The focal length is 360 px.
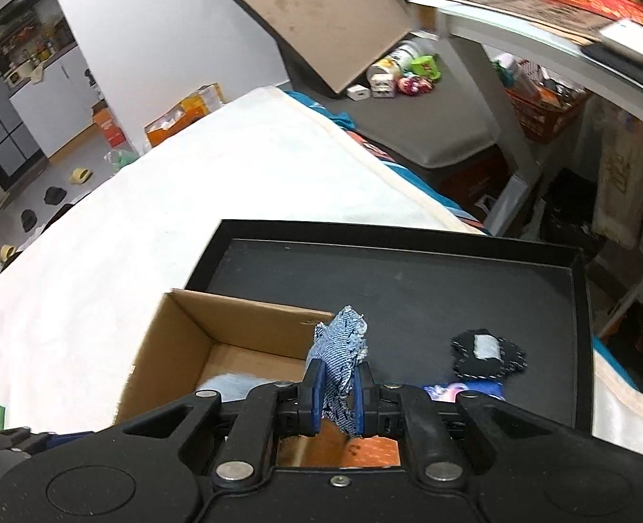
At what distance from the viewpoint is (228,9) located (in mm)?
1247

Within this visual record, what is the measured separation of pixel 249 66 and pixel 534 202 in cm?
137.9

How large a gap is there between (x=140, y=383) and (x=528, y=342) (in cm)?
34.2

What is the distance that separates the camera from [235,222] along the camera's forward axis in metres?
0.42

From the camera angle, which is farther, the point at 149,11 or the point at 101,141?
the point at 101,141

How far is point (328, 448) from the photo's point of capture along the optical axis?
0.22m

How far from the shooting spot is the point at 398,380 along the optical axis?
0.29 meters

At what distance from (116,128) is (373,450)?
88.09 inches

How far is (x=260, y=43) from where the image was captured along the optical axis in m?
1.42

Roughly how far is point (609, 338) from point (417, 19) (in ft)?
2.59

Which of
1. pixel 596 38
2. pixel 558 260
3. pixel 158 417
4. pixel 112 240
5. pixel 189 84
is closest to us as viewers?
pixel 158 417

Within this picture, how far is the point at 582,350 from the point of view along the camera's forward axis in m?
0.25

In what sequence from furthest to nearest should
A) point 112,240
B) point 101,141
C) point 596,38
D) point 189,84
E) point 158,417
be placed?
point 101,141 > point 189,84 > point 112,240 > point 596,38 > point 158,417

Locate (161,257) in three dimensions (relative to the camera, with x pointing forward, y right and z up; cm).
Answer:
(46.7, -22.6, 0.8)

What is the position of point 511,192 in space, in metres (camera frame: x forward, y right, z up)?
(0.627, 0.375, 0.142)

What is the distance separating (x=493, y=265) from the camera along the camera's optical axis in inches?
13.20

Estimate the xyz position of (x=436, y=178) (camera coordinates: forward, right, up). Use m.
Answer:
(0.501, 0.170, 0.126)

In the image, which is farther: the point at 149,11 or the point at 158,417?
the point at 149,11

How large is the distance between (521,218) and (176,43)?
1477 mm

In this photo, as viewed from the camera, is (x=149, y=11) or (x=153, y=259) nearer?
(x=153, y=259)

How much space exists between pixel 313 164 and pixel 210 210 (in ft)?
0.54

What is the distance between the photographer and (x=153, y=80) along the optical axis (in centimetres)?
129.5

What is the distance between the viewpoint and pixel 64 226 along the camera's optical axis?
61.7 centimetres
